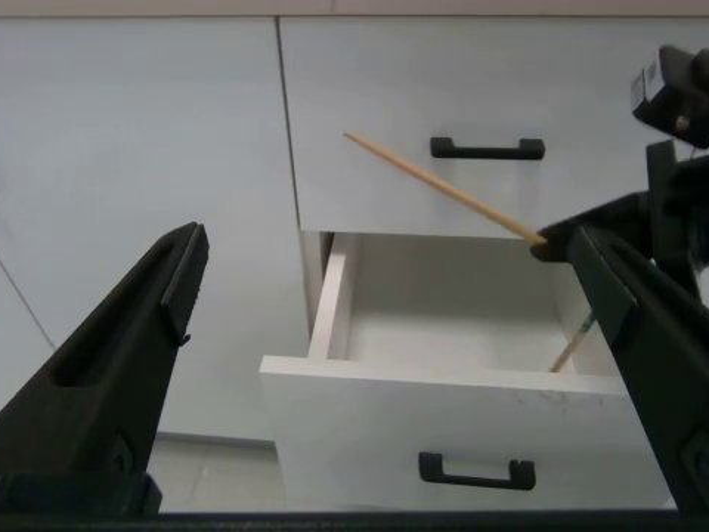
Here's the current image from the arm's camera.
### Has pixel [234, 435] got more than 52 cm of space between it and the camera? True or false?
True

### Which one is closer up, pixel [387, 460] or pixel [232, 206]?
pixel [387, 460]

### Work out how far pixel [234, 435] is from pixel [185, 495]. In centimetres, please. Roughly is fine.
16

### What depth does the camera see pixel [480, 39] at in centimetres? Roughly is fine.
41

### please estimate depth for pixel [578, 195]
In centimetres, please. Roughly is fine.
49

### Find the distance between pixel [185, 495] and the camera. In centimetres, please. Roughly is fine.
82

